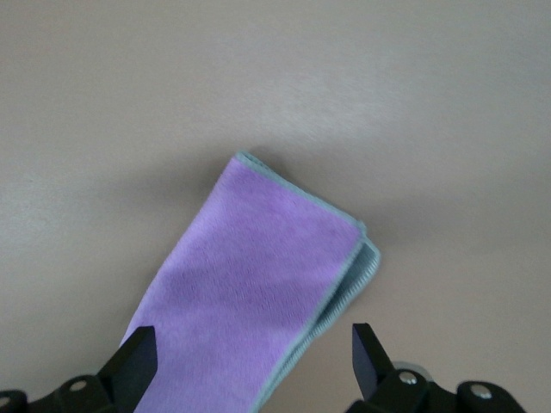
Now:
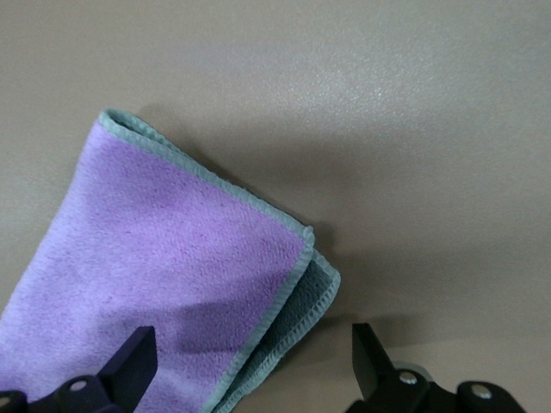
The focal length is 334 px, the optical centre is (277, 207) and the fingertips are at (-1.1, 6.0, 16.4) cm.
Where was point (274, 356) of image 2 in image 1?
[342, 304]
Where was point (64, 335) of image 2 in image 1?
[193, 303]
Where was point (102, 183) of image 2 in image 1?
[236, 197]
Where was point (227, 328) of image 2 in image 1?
[309, 289]
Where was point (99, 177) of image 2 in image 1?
[235, 193]
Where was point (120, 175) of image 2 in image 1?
[247, 191]
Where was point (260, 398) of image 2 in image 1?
[326, 338]
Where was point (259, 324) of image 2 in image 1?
[331, 285]
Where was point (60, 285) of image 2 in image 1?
[195, 266]
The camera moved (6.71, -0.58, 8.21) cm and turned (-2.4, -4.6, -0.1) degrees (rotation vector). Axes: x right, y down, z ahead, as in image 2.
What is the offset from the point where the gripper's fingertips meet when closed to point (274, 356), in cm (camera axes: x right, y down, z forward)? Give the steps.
Match in image 1: (342, 304)
Lens distortion: small
Without the rotation = (342, 304) rotated by (2.4, 4.6, 0.1) degrees = (369, 291)
Shift in x = 369 - 274 = 95 px
Pixels from centre = 369 - 277 = 92 px
Depth = (focal length × move right - pixels from centre × move ahead) / shift = (334 × 6.71 - 92 × 8.21) / 95 = (2241.14 - 755.32) / 95 = 1485.82 / 95 = 15.6 cm
Right of the camera = (x - centre x) × depth / focal length = (274 - 277) × 15.6 / 334 = -0.1 cm
Down from the camera = (y - centre y) × depth / focal length = (356 - 207) × 15.6 / 334 = 7.0 cm
Offset = (right, down, depth) - fingertips = (-0.1, 7.0, 15.6) - (-1.1, 6.0, 16.4) = (1.0, 1.0, -0.8) cm
Is that point where the fingertips would close? yes
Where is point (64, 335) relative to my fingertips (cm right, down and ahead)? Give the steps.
Match in image 1: (193, 303)
Lens distortion: small
Without the rotation = (193, 303) rotated by (2.4, 4.6, 0.1) degrees = (222, 286)
Shift in x = 222 - 64 = 158 px
Pixels from centre = 222 - 277 = -55 px
Depth = (focal length × move right - pixels from centre × move ahead) / shift = (334 × 6.71 - (-55) × 8.21) / 158 = (2241.14 - (-451.55)) / 158 = 2692.69 / 158 = 17.0 cm
Right of the camera ≈ -11.0 cm
Down from the camera ≈ 6.6 cm
Offset = (right, down, depth) - fingertips = (-11.0, 6.6, 17.0) - (-1.1, 6.0, 16.4) = (-9.9, 0.6, 0.6) cm
Is that point where the fingertips would close? no
